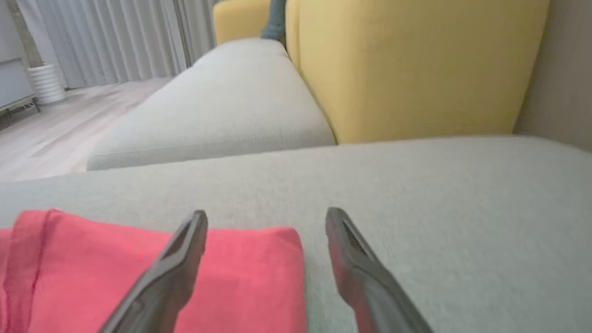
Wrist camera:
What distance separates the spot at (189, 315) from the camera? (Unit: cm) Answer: 14.5 centimeters
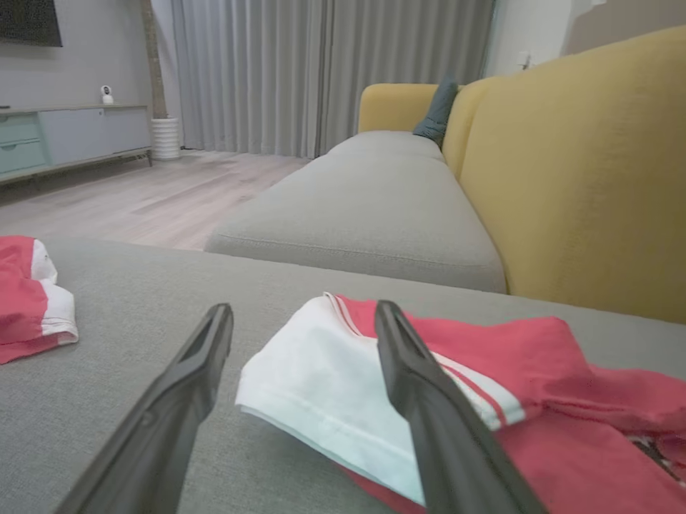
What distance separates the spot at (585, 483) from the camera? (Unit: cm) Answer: 15.2 centimeters
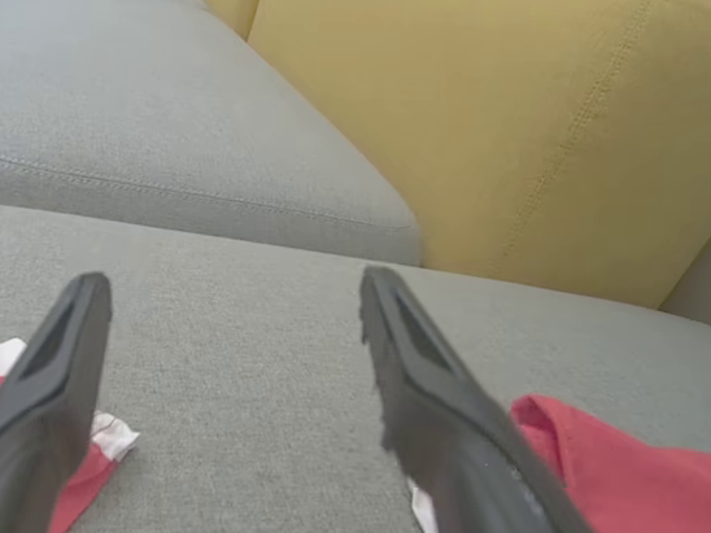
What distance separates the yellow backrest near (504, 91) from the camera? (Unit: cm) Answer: 77.6 centimeters
